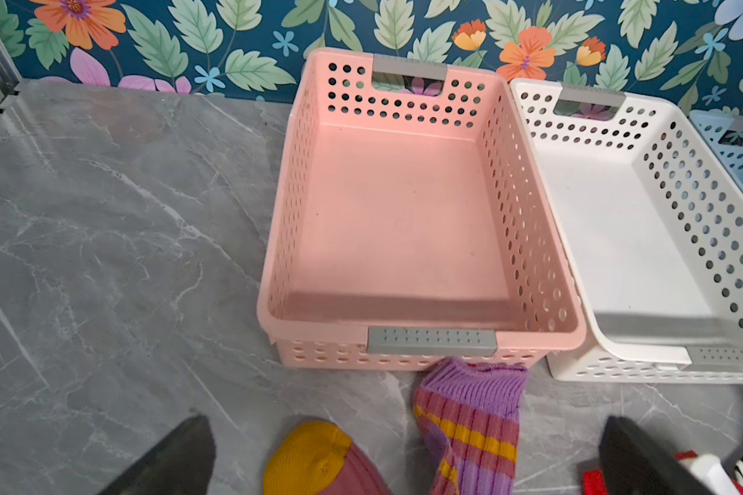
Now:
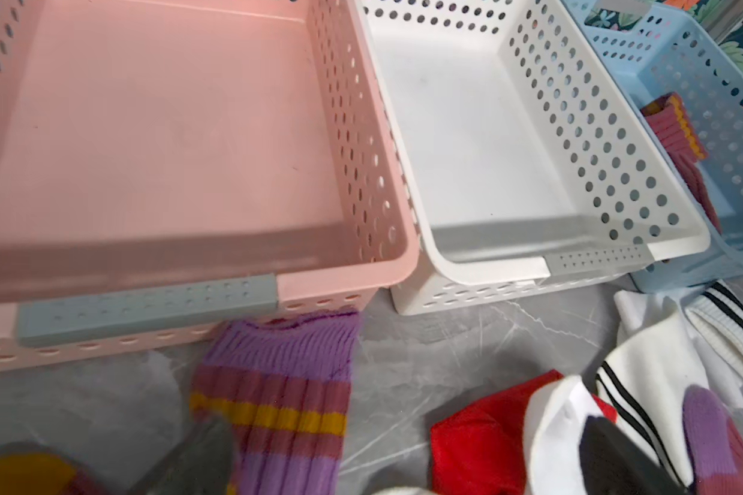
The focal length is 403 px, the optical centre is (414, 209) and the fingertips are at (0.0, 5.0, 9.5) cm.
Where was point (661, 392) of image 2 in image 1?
out of view
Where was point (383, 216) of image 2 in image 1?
[553, 298]
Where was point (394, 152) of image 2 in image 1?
[562, 250]
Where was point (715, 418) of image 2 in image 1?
out of view
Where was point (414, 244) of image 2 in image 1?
[582, 322]
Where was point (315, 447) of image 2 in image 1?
[497, 465]
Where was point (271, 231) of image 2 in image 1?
[459, 300]
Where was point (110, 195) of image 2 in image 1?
[359, 263]
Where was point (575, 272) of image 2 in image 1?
[713, 364]
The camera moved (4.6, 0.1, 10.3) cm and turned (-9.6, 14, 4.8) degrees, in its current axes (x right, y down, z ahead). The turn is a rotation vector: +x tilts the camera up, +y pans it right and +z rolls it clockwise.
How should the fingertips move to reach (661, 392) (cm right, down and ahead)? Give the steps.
Same point in image 1: out of view, so can't triangulate
Estimated depth ≈ 26.6 cm
Right of the camera ≈ 16.4 cm
Down from the camera ≈ 11.4 cm
From the fingertips = (right, down, depth) - fingertips = (16.4, 11.4, 26.6) - (0.0, 5.0, 9.5) = (16.4, 6.4, 17.1) cm
Would the fingertips close on that exact spot? no
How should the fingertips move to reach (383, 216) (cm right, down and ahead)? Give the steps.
Same point in image 1: (553, 298)
Lens distortion: small
Corrected for the turn = (553, 298) rotated by (9.6, -14, -4.8) degrees = (451, 219)
Shift in x = 451 - 383 = 68 px
Pixels from centre = 451 - 414 = 37 px
Depth = (focal length · move right - pixels from centre · move ahead) / shift = (403 · 4.6 - 37 · 10.3) / 68 = (1853.8 - 381.1) / 68 = 1472.7 / 68 = 21.7 cm
Right of the camera = (x - centre x) · depth / focal length = (383 - 414) · 21.7 / 403 = -1.7 cm
Down from the camera = (y - centre y) · depth / focal length = (216 - 209) · 21.7 / 403 = 0.4 cm
From the fingertips = (right, down, depth) - fingertips = (-1.7, 0.4, 21.7) - (0.0, 5.0, 9.5) = (-1.7, -4.6, 12.2) cm
Would the fingertips close on that exact spot? no
